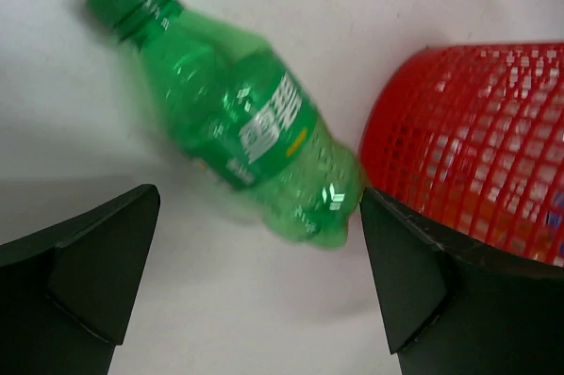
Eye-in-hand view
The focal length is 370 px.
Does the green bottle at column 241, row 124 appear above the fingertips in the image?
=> Yes.
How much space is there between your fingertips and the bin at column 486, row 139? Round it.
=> Roughly 0.16 metres.
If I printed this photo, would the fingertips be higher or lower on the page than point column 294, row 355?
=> The fingertips are higher in the photo.
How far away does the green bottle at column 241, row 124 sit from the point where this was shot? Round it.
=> Estimated at 0.14 metres.
